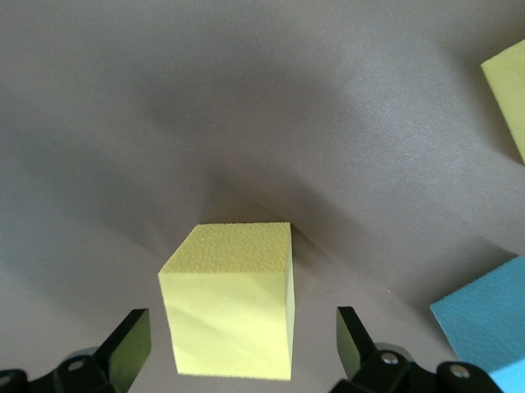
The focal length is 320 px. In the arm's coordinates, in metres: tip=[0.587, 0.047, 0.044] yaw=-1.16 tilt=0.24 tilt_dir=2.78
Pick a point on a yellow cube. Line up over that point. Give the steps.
Yellow cube: at (230, 286)
Spot straight below the gripper: (243, 313)
Gap right in the image ≈ -0.003 m
Gap up in the image ≈ 0.022 m
Image right, in the arm's axes = (cos(yaw), sin(yaw)) = (cos(-1.16), sin(-1.16)) = (0.399, -0.917)
Image up, in the arm's axes = (-sin(yaw), cos(yaw)) = (0.917, 0.399)
Move = gap right × image right + gap up × image up = -0.003 × (0.399, -0.917) + 0.022 × (0.917, 0.399) = (0.019, 0.012) m
Target = tip + move = (0.587, 0.047) + (0.019, 0.012) = (0.606, 0.059) m
Length of the move = √(0.019² + 0.012²) = 0.022 m
Lined up already (within 0.02 m)? 0.022 ≥ 0.02, so no
